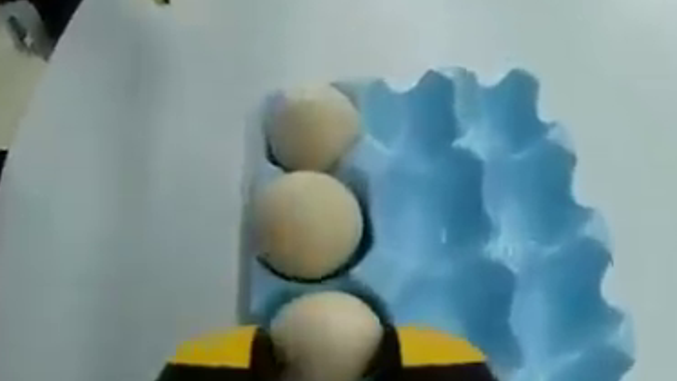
Side to side, the width of the tan egg at pixel (307, 214) is about 4 cm.
